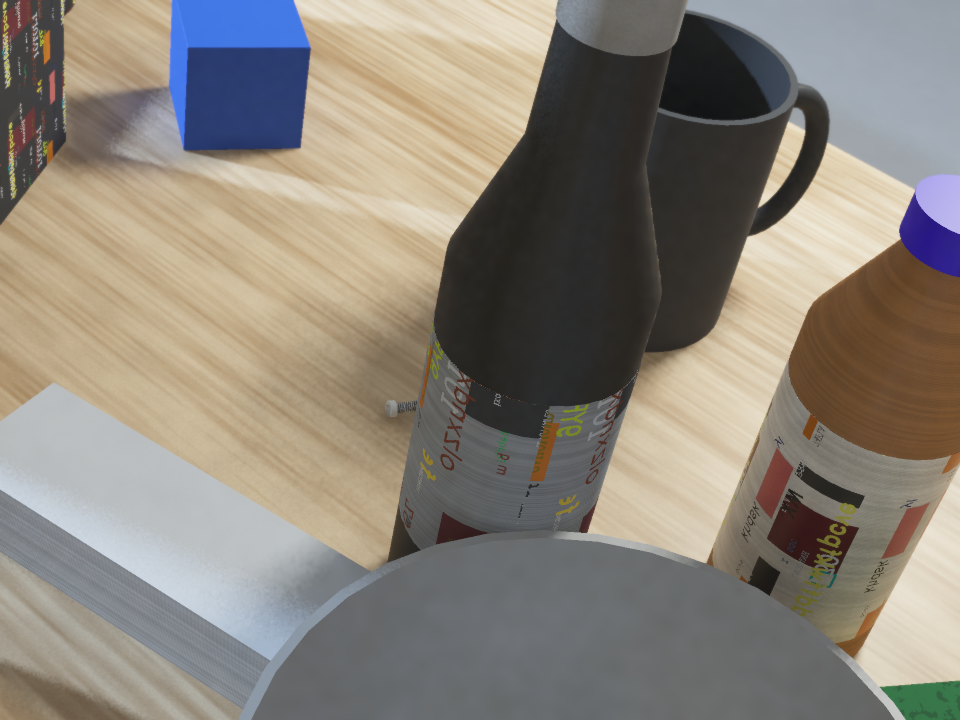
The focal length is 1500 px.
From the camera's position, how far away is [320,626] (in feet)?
1.313

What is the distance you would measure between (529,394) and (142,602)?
0.459 ft

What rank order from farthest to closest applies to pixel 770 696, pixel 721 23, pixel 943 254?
pixel 721 23 > pixel 770 696 > pixel 943 254

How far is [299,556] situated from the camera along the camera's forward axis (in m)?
0.459

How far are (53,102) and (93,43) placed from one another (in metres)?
0.099

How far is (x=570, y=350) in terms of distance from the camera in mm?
390

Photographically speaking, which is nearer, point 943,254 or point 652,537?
point 943,254

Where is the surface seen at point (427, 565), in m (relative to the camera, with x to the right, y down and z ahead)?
(-0.015, 0.058, 0.423)

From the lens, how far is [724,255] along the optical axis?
586 millimetres

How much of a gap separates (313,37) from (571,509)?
0.387 metres

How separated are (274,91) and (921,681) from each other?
1.173ft

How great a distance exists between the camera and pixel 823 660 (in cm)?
42.3

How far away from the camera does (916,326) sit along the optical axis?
1.360 ft

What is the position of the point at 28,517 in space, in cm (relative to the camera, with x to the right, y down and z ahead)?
(-13.8, 4.8, 45.9)

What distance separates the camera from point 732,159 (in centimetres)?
54.8

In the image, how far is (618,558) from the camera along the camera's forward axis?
1.440 feet

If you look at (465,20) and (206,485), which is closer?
(206,485)

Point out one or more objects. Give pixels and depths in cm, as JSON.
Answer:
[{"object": "block", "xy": [238, 73], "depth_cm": 63.9}]
